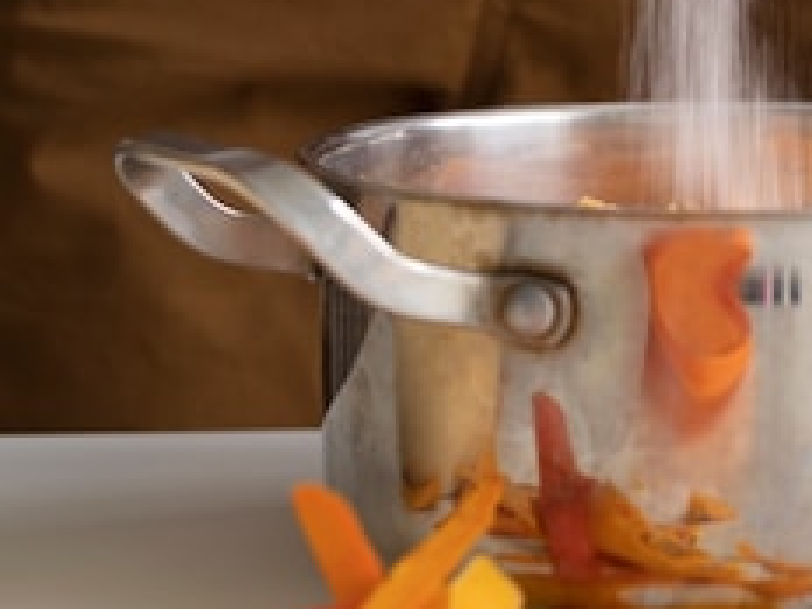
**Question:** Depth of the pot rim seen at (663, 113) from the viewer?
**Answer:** About 128.7 centimetres

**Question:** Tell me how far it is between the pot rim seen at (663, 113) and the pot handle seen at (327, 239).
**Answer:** About 22.6 centimetres

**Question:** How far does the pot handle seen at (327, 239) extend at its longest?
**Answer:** About 11.0 centimetres

